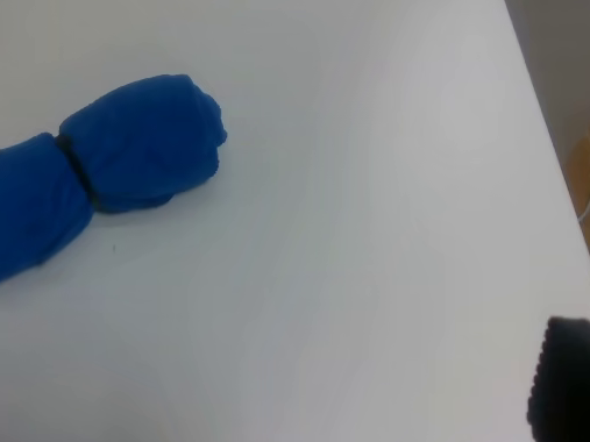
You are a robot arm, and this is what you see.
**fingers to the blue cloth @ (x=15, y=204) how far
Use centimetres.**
26.8

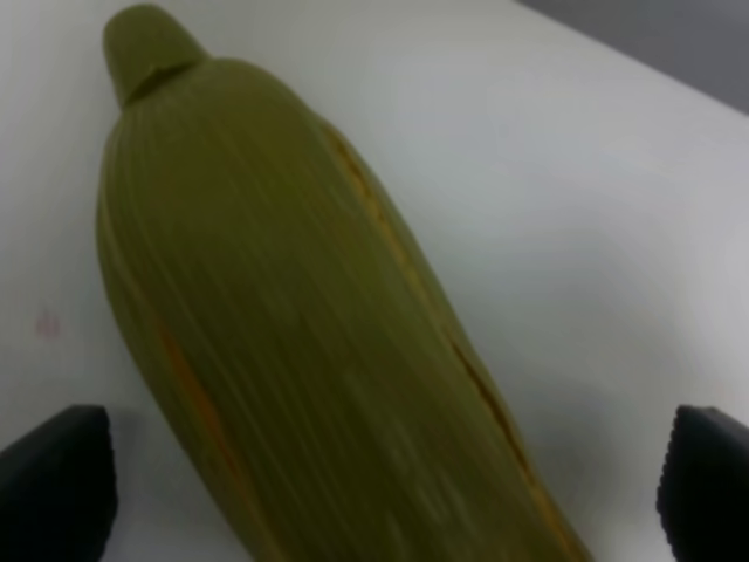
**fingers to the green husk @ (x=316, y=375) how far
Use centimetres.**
3.0

